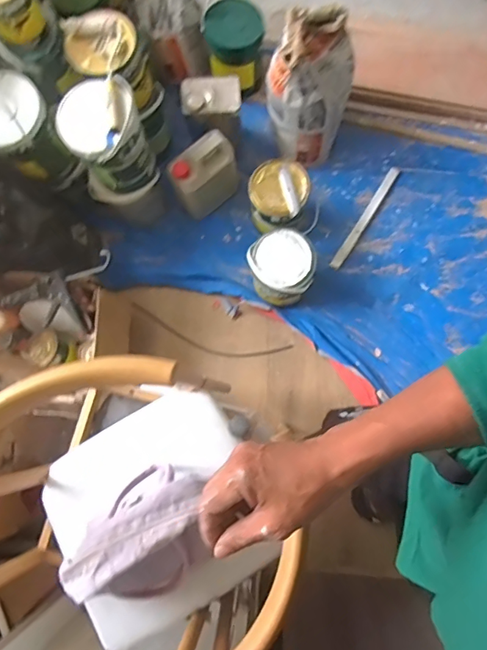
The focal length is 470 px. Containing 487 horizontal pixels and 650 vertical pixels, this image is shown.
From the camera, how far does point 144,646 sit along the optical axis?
86.4 centimetres

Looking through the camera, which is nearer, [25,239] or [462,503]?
[462,503]

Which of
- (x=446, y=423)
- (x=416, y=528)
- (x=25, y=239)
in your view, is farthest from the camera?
(x=25, y=239)

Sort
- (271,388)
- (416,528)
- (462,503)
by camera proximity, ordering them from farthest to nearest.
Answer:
1. (271,388)
2. (416,528)
3. (462,503)

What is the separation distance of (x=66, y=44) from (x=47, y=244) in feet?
1.529

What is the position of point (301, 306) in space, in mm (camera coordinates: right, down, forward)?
(176, -55, 1413)

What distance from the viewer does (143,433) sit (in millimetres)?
857

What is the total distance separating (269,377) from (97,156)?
73.3 cm

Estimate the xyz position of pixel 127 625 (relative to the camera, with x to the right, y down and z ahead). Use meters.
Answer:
(-0.198, 0.518, 0.822)

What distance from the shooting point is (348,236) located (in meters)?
1.469

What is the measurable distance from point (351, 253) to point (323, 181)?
23.9 cm

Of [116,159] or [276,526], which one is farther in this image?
[116,159]

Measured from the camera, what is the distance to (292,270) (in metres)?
1.191

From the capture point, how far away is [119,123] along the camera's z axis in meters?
1.041

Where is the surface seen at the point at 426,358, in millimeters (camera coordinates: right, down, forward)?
(567, 104, 1415)

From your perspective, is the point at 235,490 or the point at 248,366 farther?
the point at 248,366

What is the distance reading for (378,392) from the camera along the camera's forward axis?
4.322ft

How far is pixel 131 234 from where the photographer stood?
1.461 metres

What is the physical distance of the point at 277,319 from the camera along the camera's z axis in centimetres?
135.5

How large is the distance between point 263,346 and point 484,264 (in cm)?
73.5

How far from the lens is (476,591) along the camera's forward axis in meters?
0.369

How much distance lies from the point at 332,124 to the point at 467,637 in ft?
4.272

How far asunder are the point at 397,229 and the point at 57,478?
1181 mm
